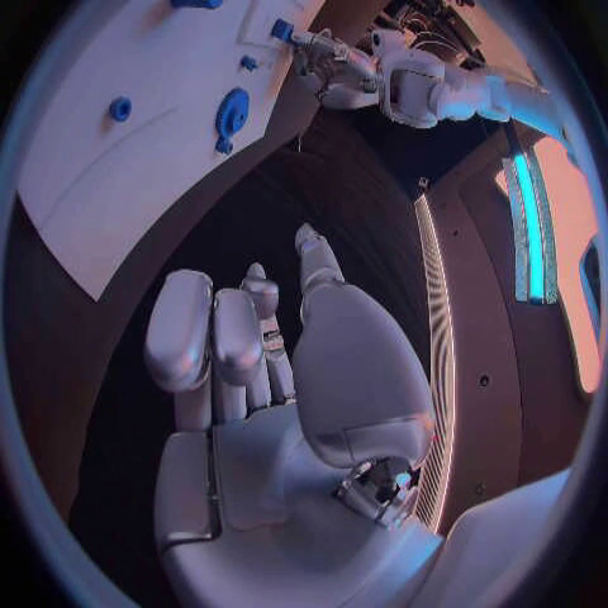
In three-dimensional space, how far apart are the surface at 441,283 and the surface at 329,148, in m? 1.553m.
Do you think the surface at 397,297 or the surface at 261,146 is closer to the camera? The surface at 261,146.
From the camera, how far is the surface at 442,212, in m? 1.778m.
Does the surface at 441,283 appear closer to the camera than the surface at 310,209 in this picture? No.
